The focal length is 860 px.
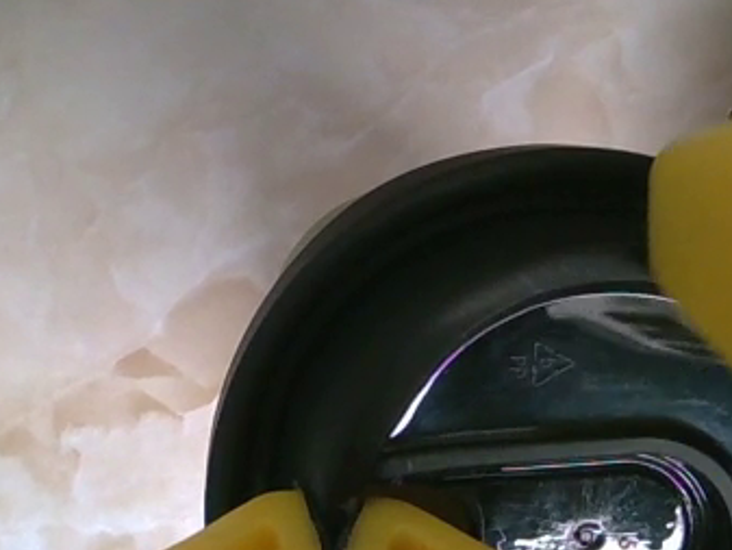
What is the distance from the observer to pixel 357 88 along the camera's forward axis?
0.672 ft

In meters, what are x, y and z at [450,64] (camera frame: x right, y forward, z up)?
(0.021, 0.207, 0.051)

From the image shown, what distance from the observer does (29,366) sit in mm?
205

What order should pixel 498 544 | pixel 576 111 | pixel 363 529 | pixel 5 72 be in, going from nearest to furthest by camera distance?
pixel 363 529
pixel 498 544
pixel 5 72
pixel 576 111

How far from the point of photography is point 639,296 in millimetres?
96

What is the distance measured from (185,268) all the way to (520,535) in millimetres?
123

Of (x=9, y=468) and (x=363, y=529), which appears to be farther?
(x=9, y=468)

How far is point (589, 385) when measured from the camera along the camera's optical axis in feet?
0.330

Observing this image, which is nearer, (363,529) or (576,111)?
(363,529)

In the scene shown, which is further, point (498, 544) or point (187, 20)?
point (187, 20)

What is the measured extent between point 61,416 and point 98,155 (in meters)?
0.065

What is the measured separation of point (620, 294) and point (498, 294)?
0.015m

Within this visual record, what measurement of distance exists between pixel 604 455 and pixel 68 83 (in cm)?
14.9

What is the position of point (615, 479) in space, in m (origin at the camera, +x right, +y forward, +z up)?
(0.030, 0.105, -0.024)

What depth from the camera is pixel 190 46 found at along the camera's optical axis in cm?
19.7

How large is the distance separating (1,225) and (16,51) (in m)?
0.041

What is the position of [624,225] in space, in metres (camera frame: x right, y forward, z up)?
(0.030, 0.101, 0.006)

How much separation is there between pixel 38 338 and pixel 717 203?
0.170 meters

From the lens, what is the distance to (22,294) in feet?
0.661

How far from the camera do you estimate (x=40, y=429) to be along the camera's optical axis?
208 mm

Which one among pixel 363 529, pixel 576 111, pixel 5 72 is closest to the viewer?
pixel 363 529

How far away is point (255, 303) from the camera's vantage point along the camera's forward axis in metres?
0.210

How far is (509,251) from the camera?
0.094 m
